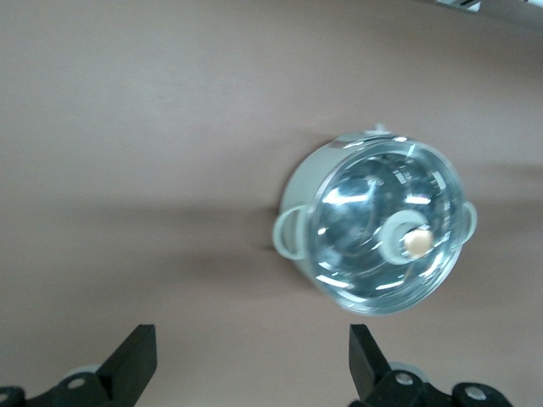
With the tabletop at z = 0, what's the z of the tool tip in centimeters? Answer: 35.7 cm
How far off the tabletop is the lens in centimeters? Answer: 50.6 cm
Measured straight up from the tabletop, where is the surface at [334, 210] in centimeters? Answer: 2.7 cm
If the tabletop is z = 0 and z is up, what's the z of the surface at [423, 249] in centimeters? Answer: 18.7 cm
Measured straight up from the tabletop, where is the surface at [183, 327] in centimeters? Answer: 0.0 cm
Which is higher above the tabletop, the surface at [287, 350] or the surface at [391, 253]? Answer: The surface at [391, 253]
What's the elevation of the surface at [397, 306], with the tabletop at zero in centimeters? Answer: 13.3 cm
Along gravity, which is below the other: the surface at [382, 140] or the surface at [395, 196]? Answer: The surface at [395, 196]
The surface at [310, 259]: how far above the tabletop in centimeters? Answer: 12.8 cm
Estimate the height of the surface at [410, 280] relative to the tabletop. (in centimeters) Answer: 11.2 cm
